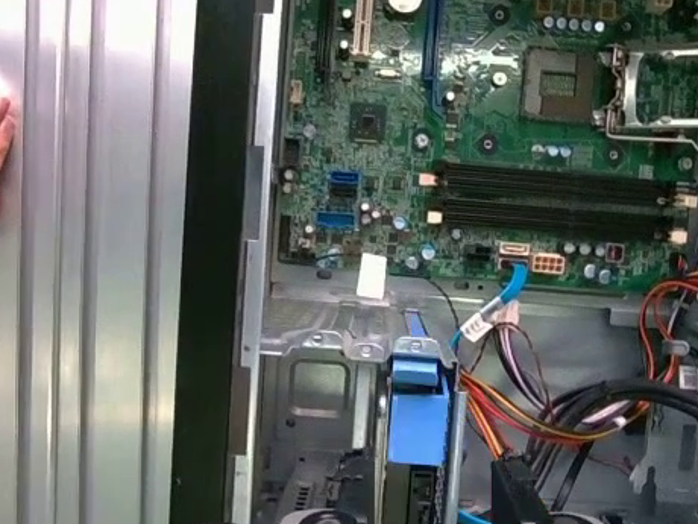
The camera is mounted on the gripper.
1. In this picture, how far from the camera is the disk at <418, 422>? Use a full sentence.
From where the picture was taken, the disk at <418, 422> is about 223 mm away.
2. How far from the camera would you say the surface at <234, 32> is? Use a full sentence.
From the viewpoint of this photo, the surface at <234, 32> is 199 mm away.
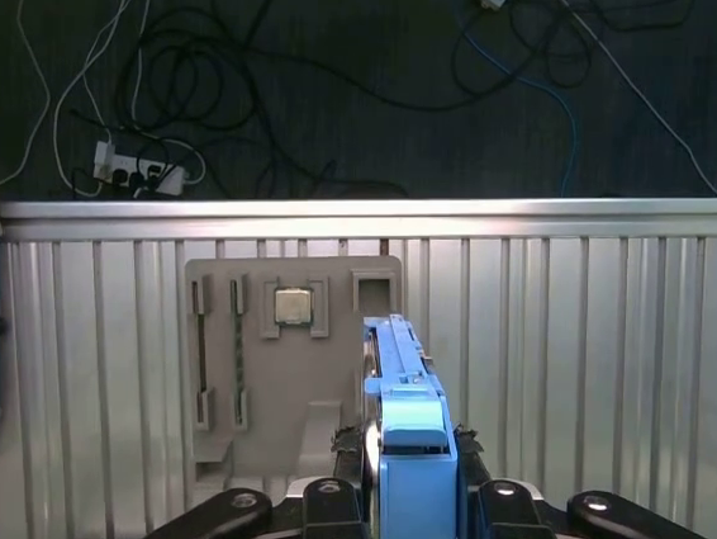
3. In this picture, how far from the camera is the ribbed metal table at <571, 336>? Use a full sentence.
From where the picture was taken, the ribbed metal table at <571, 336> is about 495 mm away.
4. How far from the camera would you say the grey parts holder at <279, 386> is? Use a full sentence.
From the viewpoint of this photo, the grey parts holder at <279, 386> is 491 mm away.
